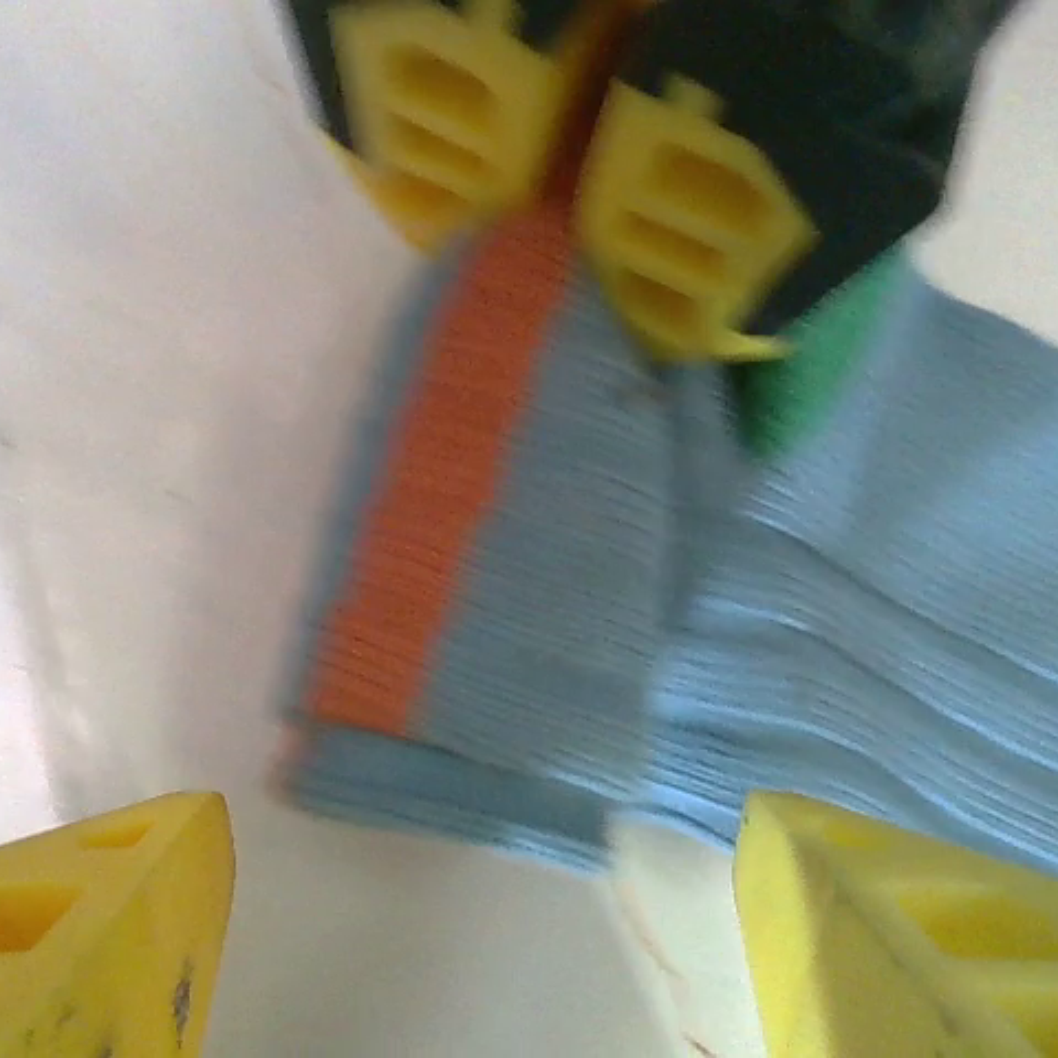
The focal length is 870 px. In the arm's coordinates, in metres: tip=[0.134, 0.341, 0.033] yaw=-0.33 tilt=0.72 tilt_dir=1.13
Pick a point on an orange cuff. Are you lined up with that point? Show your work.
Orange cuff: pixel (433, 486)
Going straight down, the gripper lands at: (484, 838)
Gap right in the picture ≈ -0.007 m
Gap up in the picture ≈ 0.037 m
Picture right, in the arm's axes = (cos(yaw), sin(yaw)) = (cos(-0.33), sin(-0.33)) = (0.946, -0.324)
Picture up, in the arm's axes = (-sin(yaw), cos(yaw)) = (0.324, 0.946)
Move = gap right × picture right + gap up × picture up = -0.007 × (0.946, -0.324) + 0.037 × (0.324, 0.946) = (0.005, 0.037) m
Goal = tip + move = (0.134, 0.341) + (0.005, 0.037) = (0.139, 0.378) m
Length of the move = √(0.005² + 0.037²) = 0.037 m
Lined up (within 0.02 m)? 0.037 ≥ 0.02, so no
